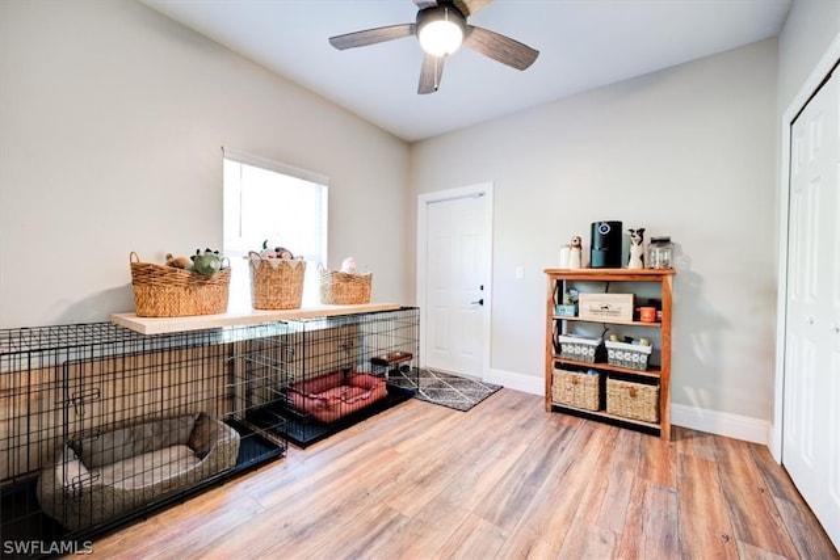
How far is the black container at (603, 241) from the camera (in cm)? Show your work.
Edges: (606, 220), (606, 268)
Actual size ~ 36.2 cm
Apparent size = 268 - 220 = 48 px
Focal length ~ 350 px
Distance from the camera = focal length * actual size / apparent size = 350 * 36.2 / 48 = 264.0 cm
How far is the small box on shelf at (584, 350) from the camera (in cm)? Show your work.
Edges: (558, 345), (605, 352)
Actual size ~ 37.5 cm
Apparent size = sqrt((605 - 558)**2 + (352 - 345)**2) = 48 px
Distance from the camera = focal length * actual size / apparent size = 350 * 37.5 / 48 = 273.4 cm
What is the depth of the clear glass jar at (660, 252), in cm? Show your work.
Edges: (660, 236), (660, 268)
Actual size ~ 23.6 cm
Apparent size = 268 - 236 = 32 px
Distance from the camera = focal length * actual size / apparent size = 350 * 23.6 / 32 = 258.1 cm
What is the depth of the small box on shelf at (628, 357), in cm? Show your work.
Edges: (604, 344), (652, 352)
Actual size ~ 35.0 cm
Apparent size = sqrt((652 - 604)**2 + (352 - 344)**2) = 49 px
Distance from the camera = focal length * actual size / apparent size = 350 * 35.0 / 49 = 250.0 cm
